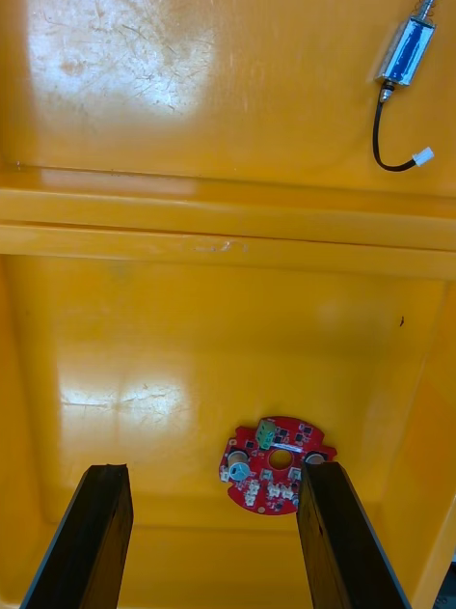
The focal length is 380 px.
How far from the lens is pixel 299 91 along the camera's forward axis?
0.701ft

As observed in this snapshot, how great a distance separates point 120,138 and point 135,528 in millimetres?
328

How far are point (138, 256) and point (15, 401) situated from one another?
0.585 ft

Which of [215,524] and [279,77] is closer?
[279,77]

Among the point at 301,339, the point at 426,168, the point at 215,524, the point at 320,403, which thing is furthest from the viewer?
the point at 215,524

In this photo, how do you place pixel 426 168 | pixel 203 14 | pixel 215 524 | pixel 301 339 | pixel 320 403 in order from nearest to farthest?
1. pixel 203 14
2. pixel 426 168
3. pixel 301 339
4. pixel 320 403
5. pixel 215 524

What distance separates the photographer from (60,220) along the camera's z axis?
0.575ft

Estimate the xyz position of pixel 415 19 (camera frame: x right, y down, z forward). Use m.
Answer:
(0.095, -0.145, 0.190)

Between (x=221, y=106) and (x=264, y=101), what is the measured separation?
2.5 centimetres

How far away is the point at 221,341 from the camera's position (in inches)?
10.78

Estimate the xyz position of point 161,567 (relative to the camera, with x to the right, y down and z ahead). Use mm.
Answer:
(-57, 223, 321)

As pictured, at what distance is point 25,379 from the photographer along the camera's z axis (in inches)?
11.15

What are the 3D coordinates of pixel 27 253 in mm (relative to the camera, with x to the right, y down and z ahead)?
(-98, -25, 180)

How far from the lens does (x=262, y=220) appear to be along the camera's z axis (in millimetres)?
177

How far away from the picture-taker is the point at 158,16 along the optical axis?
198 mm

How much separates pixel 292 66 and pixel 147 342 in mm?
197

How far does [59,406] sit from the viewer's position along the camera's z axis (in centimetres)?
29.3

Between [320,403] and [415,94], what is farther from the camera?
[320,403]

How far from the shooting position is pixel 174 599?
0.303 m

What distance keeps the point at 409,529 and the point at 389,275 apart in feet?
0.735

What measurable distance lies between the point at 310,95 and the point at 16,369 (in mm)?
270

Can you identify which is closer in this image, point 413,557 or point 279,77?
point 279,77

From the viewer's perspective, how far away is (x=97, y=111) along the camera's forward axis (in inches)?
8.44
